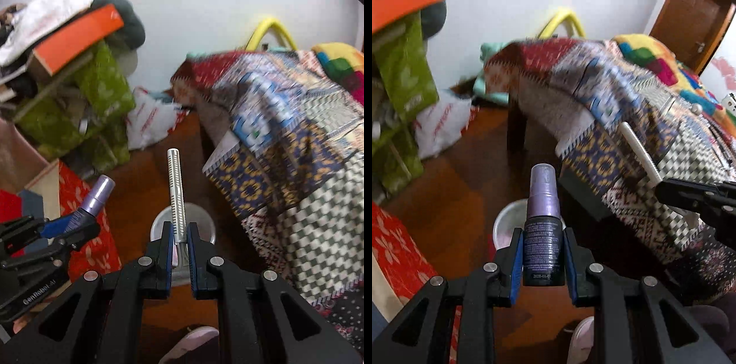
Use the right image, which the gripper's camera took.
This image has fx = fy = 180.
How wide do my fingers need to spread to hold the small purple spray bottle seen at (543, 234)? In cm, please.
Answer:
2.4 centimetres
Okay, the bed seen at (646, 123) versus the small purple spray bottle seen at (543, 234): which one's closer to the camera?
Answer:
the small purple spray bottle
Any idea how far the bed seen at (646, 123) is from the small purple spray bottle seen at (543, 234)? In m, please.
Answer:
0.334 metres
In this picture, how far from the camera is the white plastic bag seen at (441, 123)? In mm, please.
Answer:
620 millimetres
